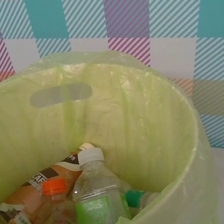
Q: Should the end effector go left or right so it's aligned with the brown labelled bottle located at [32, 202]?
A) left B) right
A: A
Q: Sideways, where's the orange capped bottle located at [52, 208] compared to the fingertips?
A) left: 0.06 meters B) right: 0.06 meters
A: A
Q: Does the TCP fall short of the green labelled bottle located at [96, 202] after 0.3 meters along its heading?
A) Yes B) No
A: B
Q: Question for the scene: gripper goes 0.1 meters ahead in its facing direction — is the brown labelled bottle located at [32, 202] still beyond it?
A) Yes B) No
A: A
